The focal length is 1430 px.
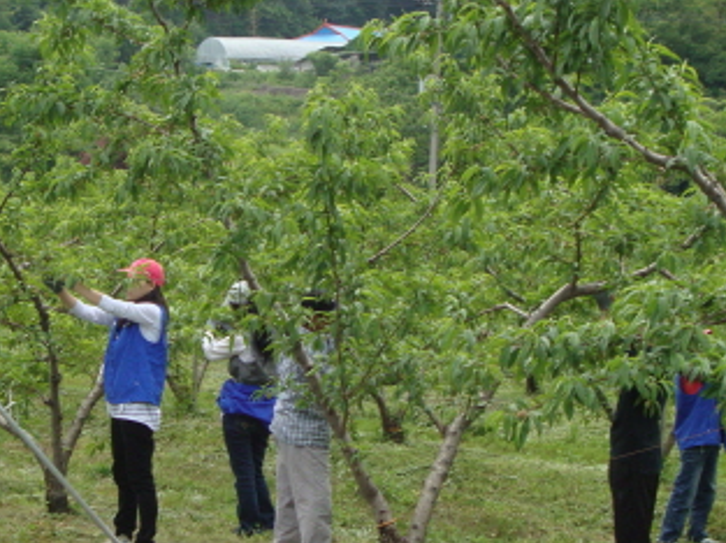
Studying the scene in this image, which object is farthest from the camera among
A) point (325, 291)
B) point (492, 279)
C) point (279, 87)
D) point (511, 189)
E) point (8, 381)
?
point (279, 87)

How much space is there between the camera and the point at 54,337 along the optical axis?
30.1 feet

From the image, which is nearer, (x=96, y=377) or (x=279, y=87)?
(x=96, y=377)

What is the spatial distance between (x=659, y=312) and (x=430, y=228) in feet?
17.8

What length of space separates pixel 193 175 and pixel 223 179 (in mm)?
212

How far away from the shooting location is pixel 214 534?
10.1 metres

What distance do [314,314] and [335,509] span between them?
4.29m

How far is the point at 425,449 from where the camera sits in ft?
49.8

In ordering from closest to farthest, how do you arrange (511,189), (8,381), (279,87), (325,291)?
(511,189), (325,291), (8,381), (279,87)

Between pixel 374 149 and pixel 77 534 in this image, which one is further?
pixel 374 149

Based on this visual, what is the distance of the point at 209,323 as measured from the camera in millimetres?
8950

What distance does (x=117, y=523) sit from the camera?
8838mm

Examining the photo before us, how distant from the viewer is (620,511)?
8943 millimetres

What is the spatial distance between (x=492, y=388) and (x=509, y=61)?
70.7 inches

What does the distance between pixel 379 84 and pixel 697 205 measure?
28.6 m

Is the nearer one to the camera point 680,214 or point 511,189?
point 511,189

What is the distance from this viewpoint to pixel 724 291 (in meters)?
5.73

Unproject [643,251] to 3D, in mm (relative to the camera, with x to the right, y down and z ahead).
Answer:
(1701, -118, 8731)

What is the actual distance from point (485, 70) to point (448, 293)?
1.63 metres

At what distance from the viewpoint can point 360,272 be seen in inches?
308

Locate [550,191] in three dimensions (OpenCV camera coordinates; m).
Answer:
(1.20, -0.51, 9.17)

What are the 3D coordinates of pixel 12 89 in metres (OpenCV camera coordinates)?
(-2.02, -1.05, 8.20)

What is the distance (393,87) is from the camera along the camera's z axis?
34949 millimetres
